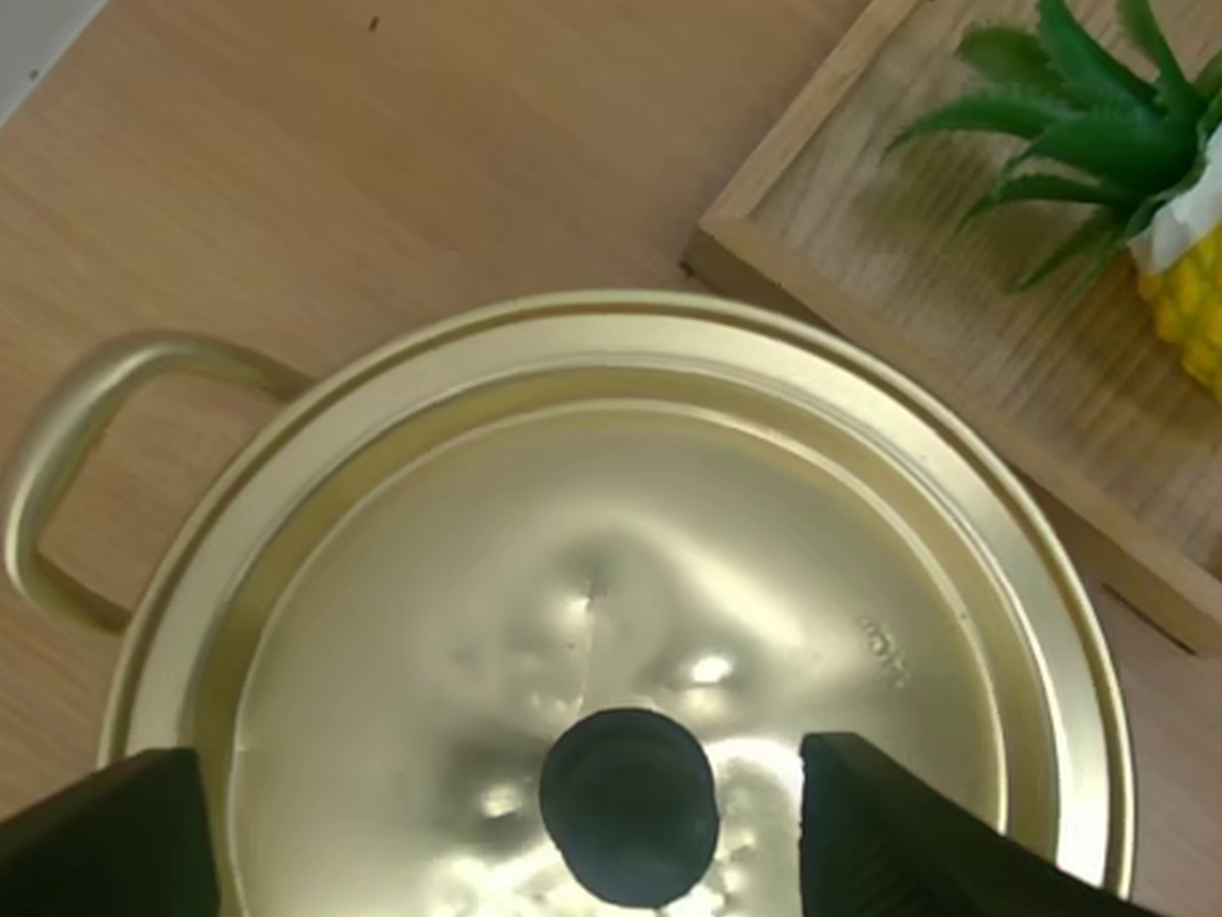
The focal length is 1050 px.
> Which side border of the image, left or right, has more space between it and the lid at [418, 642]?
right
> In the horizontal range covered by the lid at [418, 642] and the knob at [629, 808], is the knob at [629, 808] at the right or left end?
right
> Would the lid at [418, 642] have a smaller row number than the knob at [629, 808] in an image array where row 0 is the top?
yes
> Scrolling through this picture from its upper end, which of the knob at [629, 808] or the lid at [418, 642] do you come across first?
the lid
